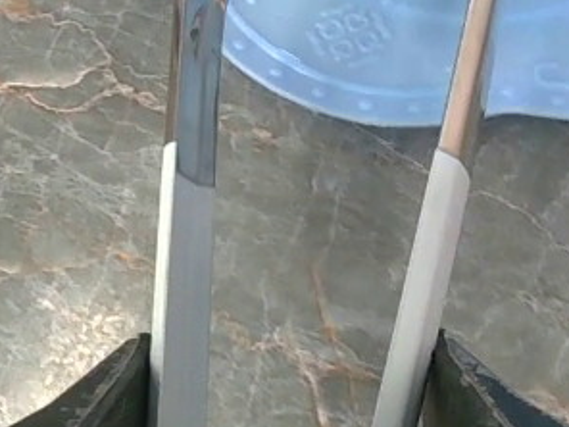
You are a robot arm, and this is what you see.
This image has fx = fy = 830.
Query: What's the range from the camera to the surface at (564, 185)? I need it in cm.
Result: 22.6
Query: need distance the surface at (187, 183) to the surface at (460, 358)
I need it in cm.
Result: 6.0
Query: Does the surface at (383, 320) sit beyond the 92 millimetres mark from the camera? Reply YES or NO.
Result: YES.
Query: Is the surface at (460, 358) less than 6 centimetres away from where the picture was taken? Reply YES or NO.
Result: NO.
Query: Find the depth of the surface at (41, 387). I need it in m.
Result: 0.228
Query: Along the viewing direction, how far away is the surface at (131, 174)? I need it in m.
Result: 0.239
